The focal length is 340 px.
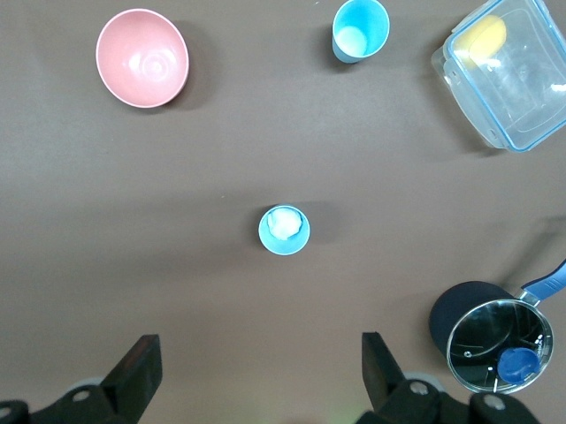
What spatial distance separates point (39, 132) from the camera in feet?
1.861

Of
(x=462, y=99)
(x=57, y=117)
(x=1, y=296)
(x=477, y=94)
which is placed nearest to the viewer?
(x=477, y=94)

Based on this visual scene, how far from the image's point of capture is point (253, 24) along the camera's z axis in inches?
20.96

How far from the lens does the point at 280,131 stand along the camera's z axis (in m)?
0.565

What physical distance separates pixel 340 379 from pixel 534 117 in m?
0.553

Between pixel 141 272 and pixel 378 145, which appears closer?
pixel 378 145

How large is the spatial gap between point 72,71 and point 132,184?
20.0 cm

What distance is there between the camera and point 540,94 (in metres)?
0.490

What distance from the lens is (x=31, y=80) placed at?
21.69 inches

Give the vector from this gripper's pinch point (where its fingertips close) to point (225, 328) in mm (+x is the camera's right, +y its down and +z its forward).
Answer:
(-102, 155, 474)

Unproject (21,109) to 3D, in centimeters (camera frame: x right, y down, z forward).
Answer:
(-43.6, -17.3, 56.0)

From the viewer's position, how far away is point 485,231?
23.52 inches

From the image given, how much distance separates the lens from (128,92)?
531 mm

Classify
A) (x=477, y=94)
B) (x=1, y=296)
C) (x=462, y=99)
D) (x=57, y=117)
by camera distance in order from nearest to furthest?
1. (x=477, y=94)
2. (x=462, y=99)
3. (x=57, y=117)
4. (x=1, y=296)

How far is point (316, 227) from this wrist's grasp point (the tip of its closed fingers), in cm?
44.1

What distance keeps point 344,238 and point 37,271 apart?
559 mm

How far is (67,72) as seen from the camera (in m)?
0.548

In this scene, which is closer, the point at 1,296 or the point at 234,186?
the point at 234,186

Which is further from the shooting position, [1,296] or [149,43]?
[1,296]

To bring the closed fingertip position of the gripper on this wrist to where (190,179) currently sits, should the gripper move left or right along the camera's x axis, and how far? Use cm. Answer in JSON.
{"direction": "left", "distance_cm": 15.0}

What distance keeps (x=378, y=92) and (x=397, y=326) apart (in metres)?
0.420

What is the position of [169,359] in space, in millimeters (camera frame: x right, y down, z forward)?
(-222, 281, 651)

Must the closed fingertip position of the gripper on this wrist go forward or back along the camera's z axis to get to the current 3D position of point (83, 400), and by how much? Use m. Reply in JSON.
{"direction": "back", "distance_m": 0.063}

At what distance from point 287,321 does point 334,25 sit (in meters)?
0.498

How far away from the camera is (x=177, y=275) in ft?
2.026

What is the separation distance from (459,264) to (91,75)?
70.3cm

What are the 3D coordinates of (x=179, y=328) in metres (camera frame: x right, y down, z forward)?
(-0.199, 0.215, 0.638)
